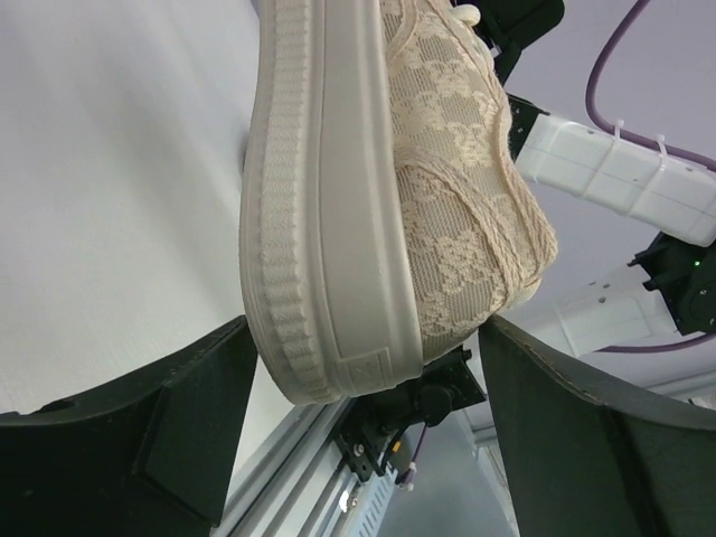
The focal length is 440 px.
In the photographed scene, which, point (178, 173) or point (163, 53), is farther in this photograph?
point (163, 53)

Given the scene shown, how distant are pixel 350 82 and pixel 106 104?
34.3cm

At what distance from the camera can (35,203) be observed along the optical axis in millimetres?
281

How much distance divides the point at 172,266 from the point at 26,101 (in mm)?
152

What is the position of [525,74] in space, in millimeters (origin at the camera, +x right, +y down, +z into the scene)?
(250, -302, 672)

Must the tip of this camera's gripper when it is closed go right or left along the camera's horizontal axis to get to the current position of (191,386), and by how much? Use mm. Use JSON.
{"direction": "left", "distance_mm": 38}

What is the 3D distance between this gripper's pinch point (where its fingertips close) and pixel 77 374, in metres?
0.215

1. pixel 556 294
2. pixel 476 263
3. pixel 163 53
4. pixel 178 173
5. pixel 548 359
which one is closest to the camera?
pixel 548 359

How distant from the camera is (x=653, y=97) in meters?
0.635

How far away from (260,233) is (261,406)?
1.050 ft

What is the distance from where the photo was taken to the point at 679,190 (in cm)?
34.7

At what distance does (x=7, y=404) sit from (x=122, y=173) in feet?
0.638

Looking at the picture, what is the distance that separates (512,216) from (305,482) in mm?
361

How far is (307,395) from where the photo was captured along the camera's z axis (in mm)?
122

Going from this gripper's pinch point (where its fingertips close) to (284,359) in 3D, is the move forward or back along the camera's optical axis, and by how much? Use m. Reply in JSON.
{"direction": "back", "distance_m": 0.036}

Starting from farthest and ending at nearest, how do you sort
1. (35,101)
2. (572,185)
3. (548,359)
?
(572,185), (35,101), (548,359)

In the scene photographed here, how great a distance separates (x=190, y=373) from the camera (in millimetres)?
94

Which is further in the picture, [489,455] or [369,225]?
[489,455]

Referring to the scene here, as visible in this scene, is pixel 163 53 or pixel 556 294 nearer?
pixel 163 53

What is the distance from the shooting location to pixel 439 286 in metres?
0.119

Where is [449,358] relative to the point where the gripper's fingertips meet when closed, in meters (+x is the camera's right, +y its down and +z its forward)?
(0.092, 0.078, 0.324)

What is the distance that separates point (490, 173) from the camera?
0.127 m

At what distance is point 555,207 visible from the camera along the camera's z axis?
0.713m

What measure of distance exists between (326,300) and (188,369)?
35 mm

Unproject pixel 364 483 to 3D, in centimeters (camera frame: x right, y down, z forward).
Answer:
(0.1, 23.5, 47.6)

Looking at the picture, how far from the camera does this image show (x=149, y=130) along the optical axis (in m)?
0.400

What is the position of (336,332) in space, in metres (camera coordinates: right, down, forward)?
(-0.007, 0.016, 0.110)
